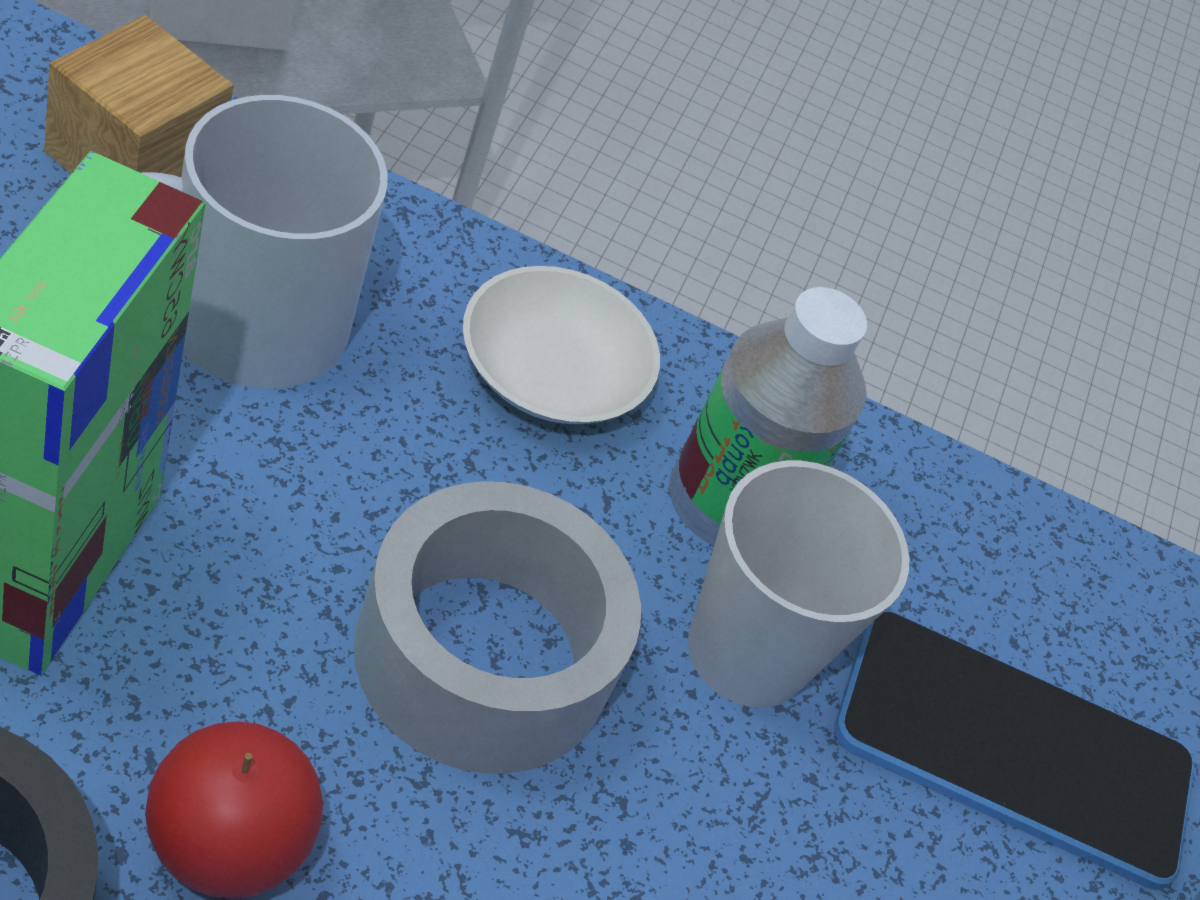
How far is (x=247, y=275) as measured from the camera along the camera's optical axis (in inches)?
30.01

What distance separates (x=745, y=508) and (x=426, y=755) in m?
0.158

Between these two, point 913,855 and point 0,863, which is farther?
point 913,855

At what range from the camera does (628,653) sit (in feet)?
2.375

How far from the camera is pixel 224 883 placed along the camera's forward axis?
0.643 metres

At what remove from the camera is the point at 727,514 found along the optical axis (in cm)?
73.1

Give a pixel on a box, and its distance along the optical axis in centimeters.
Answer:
[86, 389], 60.1 centimeters

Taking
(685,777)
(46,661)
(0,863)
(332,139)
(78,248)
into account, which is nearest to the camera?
(78,248)

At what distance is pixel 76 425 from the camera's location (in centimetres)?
60.7

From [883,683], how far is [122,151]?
397 mm

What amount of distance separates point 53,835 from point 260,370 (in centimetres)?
24.7

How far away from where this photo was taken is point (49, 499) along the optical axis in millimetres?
622

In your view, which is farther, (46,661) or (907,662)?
(907,662)

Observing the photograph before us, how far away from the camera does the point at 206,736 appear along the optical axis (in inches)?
25.75

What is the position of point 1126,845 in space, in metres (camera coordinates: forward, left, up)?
(0.780, -0.215, -0.161)

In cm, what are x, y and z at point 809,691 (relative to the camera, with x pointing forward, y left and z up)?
(79.5, -8.7, -10.1)

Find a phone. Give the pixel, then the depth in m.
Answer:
(1018, 749), 0.796 m

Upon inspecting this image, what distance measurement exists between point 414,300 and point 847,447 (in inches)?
8.30

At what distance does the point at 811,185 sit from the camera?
2371 mm
